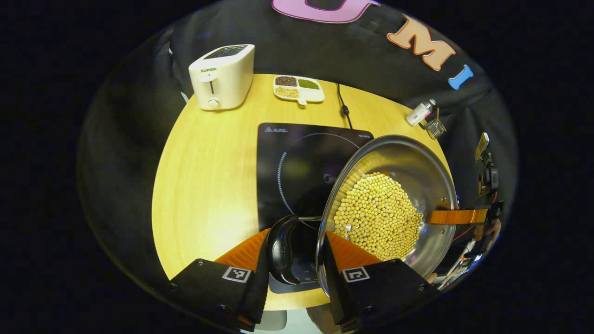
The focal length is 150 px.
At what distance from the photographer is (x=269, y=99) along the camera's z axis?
0.361m

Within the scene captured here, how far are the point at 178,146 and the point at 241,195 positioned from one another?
201 millimetres

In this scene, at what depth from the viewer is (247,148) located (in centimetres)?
28.5

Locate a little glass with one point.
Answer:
(435,128)

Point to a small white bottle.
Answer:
[420,112]

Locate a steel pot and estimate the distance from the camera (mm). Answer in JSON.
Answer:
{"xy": [408, 171], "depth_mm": 201}

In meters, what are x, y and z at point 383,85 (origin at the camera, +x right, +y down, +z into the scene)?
(0.358, -0.399, 0.443)

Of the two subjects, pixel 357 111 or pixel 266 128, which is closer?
pixel 266 128

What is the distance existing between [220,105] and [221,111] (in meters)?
0.022

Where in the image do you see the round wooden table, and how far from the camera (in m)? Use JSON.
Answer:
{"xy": [209, 176], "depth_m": 0.243}

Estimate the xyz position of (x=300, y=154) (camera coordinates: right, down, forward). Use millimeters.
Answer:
(6, -30, 254)

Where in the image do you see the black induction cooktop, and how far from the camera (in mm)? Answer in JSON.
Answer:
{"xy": [287, 157], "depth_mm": 248}

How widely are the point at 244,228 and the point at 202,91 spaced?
343 mm

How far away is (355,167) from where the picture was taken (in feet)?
0.588

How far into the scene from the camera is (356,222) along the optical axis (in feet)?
0.597

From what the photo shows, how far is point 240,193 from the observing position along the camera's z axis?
9.56 inches

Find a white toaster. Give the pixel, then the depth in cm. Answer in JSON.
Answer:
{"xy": [222, 76], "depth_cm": 22.4}

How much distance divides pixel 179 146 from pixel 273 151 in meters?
0.222

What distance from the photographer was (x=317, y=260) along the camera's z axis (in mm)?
104

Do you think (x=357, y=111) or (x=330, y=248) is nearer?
(x=330, y=248)

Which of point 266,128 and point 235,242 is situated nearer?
point 235,242

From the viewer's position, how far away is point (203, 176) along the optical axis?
0.240 meters

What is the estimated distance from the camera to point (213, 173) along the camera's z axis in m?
0.247
